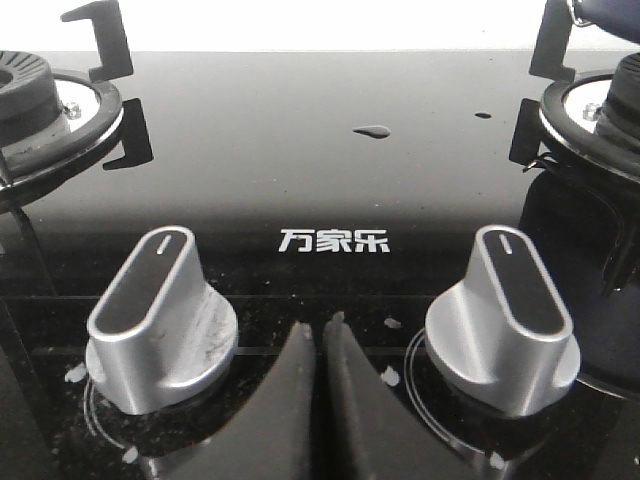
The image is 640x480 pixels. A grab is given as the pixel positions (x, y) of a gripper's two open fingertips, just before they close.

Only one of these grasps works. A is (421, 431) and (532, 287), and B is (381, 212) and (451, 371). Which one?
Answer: A

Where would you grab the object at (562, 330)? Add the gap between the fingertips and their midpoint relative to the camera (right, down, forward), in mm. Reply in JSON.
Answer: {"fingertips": [[388, 319], [617, 402]], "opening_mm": 65, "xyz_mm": [51, 41, 145]}

